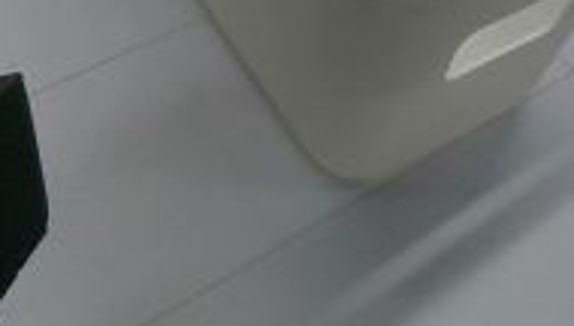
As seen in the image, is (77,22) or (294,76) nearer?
(294,76)

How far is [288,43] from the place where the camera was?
17.7 cm

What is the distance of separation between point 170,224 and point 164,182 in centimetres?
1.5

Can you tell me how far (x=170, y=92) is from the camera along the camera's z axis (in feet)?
0.755

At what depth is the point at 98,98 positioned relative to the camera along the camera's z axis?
0.749ft

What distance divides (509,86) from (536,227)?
0.151 ft

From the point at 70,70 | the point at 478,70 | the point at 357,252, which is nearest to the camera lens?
the point at 478,70

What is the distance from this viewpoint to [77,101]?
228 mm

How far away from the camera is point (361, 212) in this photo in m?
0.207

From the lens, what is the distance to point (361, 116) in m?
0.171

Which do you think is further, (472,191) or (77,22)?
(77,22)

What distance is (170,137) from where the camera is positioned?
0.725 feet

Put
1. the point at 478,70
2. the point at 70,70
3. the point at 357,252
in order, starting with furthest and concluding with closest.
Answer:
the point at 70,70, the point at 357,252, the point at 478,70

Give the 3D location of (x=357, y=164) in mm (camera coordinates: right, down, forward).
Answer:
(22, 0, 197)

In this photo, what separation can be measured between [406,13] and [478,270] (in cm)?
9.9

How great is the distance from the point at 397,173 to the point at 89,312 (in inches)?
4.07

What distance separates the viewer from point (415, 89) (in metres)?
0.163

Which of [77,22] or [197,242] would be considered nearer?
[197,242]

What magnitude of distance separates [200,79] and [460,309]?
0.382 feet

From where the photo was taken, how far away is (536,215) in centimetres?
20.8

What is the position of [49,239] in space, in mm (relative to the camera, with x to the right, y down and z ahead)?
(-71, 23, 202)

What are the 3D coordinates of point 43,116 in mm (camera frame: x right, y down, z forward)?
(-81, -16, 225)
